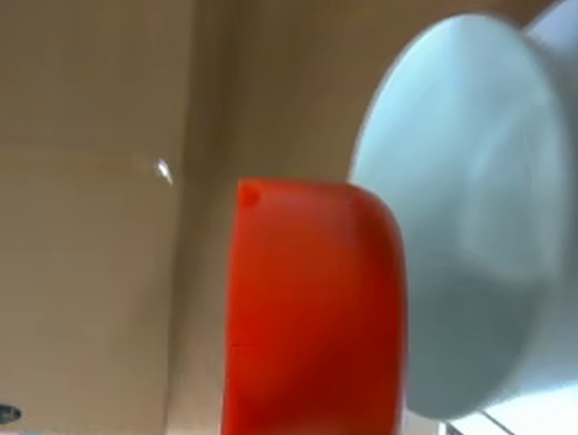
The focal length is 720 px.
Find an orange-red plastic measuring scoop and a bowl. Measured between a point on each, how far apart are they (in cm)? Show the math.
Orange-red plastic measuring scoop: at (314, 380), depth ≈ 9.9 cm
Bowl: at (510, 151), depth ≈ 24.7 cm
Offset across the image ≈ 10.4 cm
Depth offset = 24.7 - 9.9 = 14.8 cm
Total distance = sqrt(offset across the image^2 + depth offset^2) = sqrt(10.4^2 + 14.8^2) = 18.1 cm
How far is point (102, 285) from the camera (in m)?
1.03
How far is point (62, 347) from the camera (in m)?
1.03
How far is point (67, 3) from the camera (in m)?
0.93
